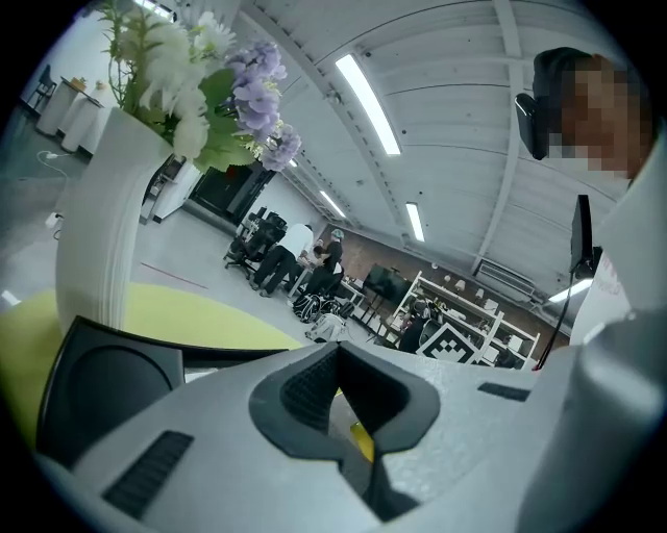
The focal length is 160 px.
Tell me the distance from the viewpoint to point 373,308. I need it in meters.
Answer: 4.15 metres.
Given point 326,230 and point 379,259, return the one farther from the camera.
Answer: Point 326,230.
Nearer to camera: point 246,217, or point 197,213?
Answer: Point 197,213.
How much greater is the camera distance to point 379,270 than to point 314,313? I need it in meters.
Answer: 2.05 metres.
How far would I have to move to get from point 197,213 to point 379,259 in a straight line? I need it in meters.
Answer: 5.54 metres.
